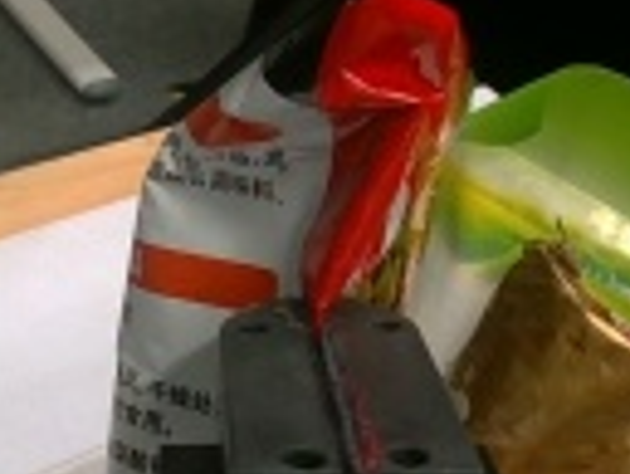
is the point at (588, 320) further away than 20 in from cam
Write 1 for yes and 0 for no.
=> 0
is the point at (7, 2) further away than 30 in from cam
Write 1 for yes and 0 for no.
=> 1
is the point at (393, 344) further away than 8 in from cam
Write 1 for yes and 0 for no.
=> 0
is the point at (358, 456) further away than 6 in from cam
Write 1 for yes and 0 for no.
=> 0
